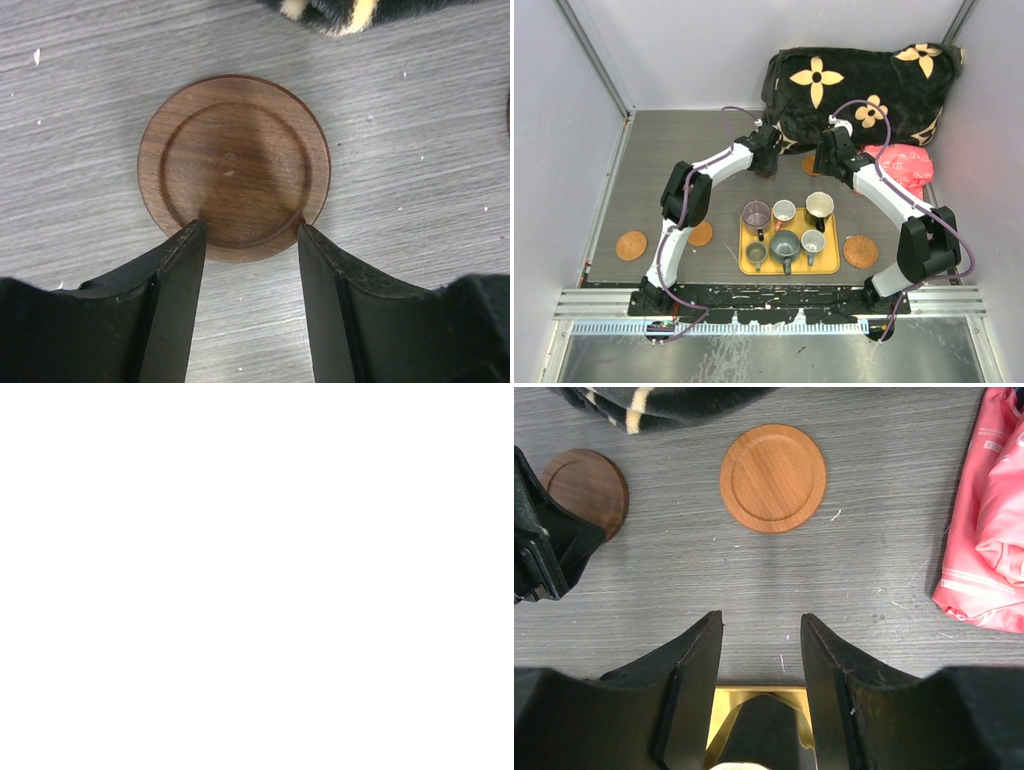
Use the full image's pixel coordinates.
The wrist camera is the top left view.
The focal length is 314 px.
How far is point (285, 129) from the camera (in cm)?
14.0
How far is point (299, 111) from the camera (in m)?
0.137
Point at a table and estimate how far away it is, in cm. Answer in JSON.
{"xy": [71, 96], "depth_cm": 13.9}
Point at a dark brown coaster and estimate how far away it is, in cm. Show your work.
Location: (233, 160)
Opposite edges: (151, 120), (319, 214)
Size in pixels = √((319 − 151)² + (214 − 120)²) = 193 px
Actual size ≈ 8.8 cm
Depth = focal length × actual size ÷ size in pixels = 314 × 8.8 ÷ 193 = 14.3 cm
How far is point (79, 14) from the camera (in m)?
0.129
